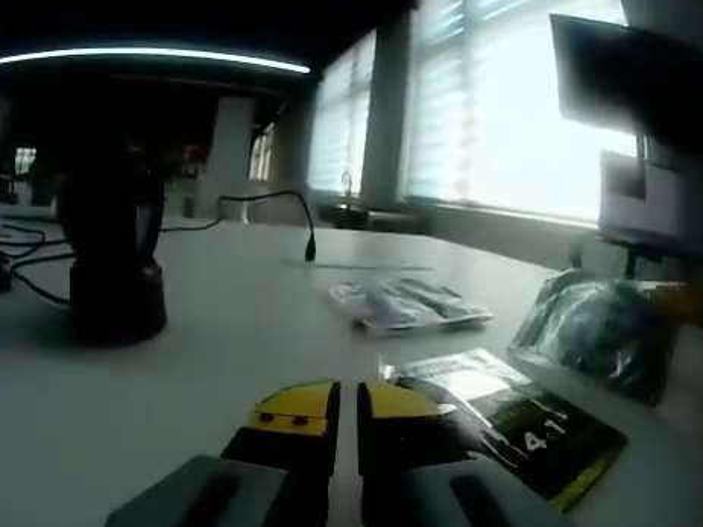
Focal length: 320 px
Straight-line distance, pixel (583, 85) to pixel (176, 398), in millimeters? 1075 millimeters.
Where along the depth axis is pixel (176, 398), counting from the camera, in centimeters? 16.5 centimeters.
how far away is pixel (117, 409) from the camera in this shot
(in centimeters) 13.6 centimeters.
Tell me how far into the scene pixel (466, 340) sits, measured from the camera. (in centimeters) 30.9 centimeters.
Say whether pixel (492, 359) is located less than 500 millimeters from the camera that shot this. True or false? True.
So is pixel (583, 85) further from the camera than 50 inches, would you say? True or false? False.
